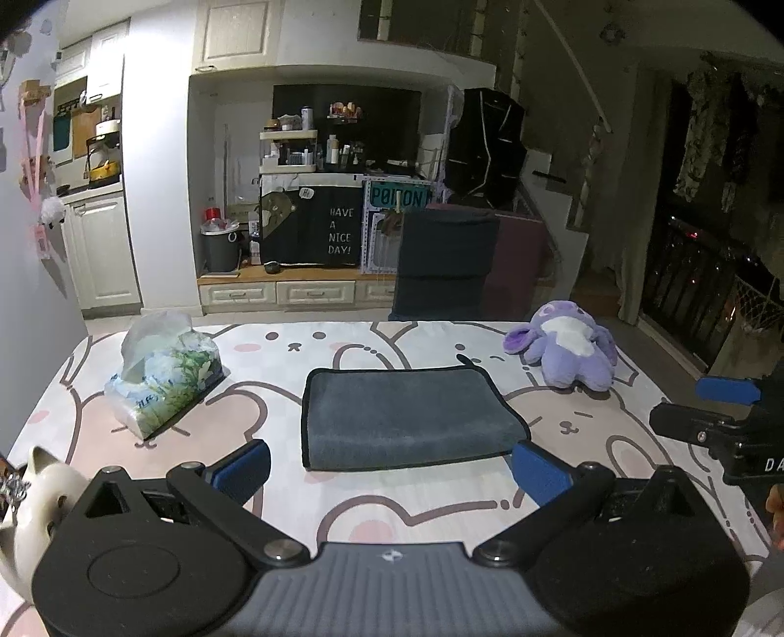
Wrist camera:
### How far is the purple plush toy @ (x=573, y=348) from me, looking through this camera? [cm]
59.0cm

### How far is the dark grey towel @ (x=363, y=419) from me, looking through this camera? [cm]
48.5cm

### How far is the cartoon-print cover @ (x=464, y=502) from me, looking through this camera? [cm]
40.1cm

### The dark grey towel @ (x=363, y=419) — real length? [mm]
300mm

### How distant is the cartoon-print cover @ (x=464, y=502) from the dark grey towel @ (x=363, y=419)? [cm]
17.3cm

